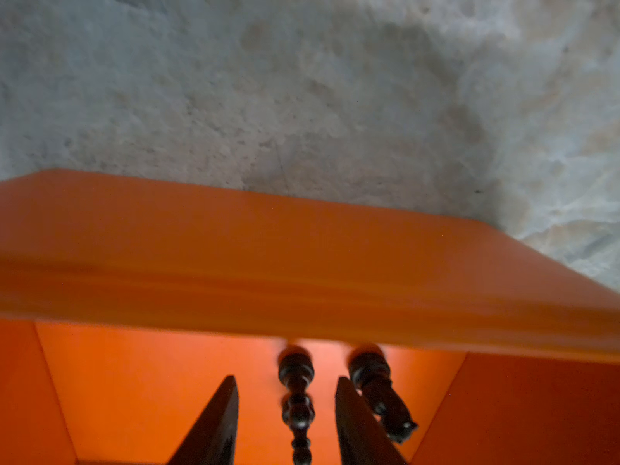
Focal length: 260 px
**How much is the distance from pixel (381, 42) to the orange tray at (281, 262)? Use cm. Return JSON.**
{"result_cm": 6.8}

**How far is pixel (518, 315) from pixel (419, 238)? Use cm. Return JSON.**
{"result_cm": 2.8}

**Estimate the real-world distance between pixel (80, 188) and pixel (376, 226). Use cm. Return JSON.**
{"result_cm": 8.2}

